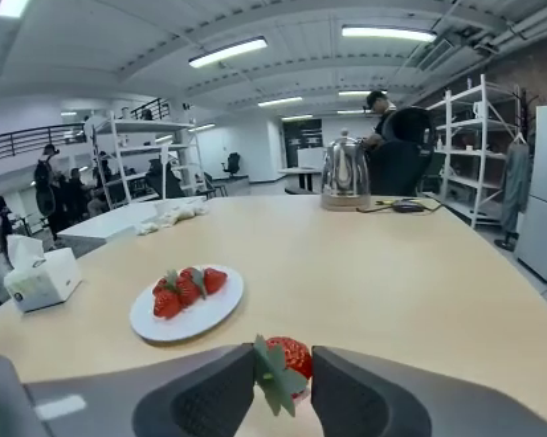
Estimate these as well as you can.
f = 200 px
### In terms of distance to the camera, which is greater: pixel <121, 130> or the plate located at <208, 306>?
pixel <121, 130>

### Under 900 centimetres from the camera, pixel <216, 141>?
Yes.

### Is pixel <272, 114> set back farther from the camera than pixel <190, 174>?
Yes.

### What depth does the camera see pixel <315, 107> at (centimeters)?
511

